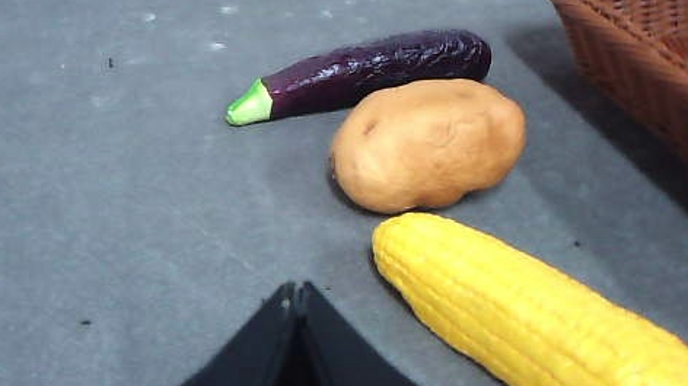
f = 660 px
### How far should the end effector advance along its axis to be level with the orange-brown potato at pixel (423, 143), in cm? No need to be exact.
17 cm

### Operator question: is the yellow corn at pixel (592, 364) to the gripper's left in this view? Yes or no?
No

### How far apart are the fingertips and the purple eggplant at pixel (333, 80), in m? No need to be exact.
0.27 m

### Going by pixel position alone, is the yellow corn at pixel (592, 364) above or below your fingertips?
Below

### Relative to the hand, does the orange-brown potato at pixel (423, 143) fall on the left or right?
Right

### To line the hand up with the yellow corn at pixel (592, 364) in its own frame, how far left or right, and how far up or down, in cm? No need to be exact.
9 cm right and 6 cm down

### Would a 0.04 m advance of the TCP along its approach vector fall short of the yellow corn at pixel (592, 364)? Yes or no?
Yes

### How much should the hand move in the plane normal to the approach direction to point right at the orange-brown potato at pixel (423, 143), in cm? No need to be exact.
6 cm right and 2 cm down

